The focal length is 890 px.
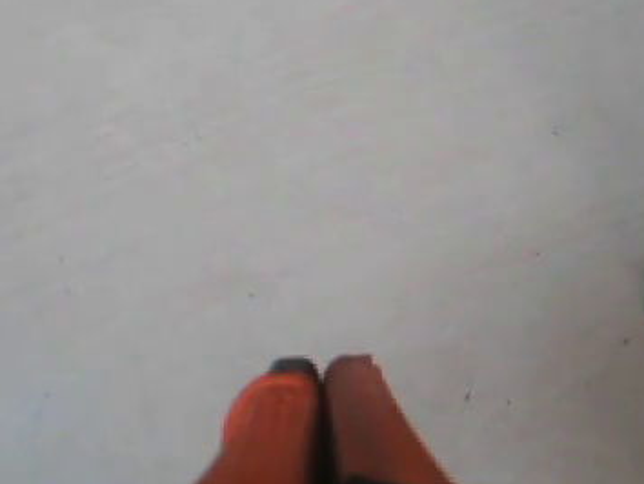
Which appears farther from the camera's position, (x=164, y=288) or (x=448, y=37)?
(x=448, y=37)

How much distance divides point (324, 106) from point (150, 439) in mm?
96

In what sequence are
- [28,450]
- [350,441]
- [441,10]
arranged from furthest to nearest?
[441,10] → [28,450] → [350,441]

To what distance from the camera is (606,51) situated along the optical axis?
255mm

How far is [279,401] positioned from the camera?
0.335 ft

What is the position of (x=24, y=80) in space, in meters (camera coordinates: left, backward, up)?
(0.077, -0.228, 0.041)

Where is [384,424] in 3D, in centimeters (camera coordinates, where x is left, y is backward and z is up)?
(-0.7, -9.7, -1.9)

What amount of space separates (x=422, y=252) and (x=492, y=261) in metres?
0.019

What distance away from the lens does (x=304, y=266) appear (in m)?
0.229

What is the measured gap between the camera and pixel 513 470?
0.224 meters

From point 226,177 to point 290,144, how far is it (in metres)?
0.019

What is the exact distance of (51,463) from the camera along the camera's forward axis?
210 mm

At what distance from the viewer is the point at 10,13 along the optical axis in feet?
0.760

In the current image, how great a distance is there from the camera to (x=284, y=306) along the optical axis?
0.742 ft

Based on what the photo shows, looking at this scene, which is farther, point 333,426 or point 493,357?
point 493,357

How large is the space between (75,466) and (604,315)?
0.449ft

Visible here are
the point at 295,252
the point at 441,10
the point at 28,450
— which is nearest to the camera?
the point at 28,450

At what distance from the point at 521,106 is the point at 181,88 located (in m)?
0.094

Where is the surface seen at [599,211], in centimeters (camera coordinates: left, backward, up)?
(-7.5, -24.3, 0.8)

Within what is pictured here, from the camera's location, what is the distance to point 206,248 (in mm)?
227

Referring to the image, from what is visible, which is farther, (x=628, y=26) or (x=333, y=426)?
(x=628, y=26)

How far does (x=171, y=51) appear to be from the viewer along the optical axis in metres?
0.237

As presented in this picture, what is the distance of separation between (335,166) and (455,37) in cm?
5.2
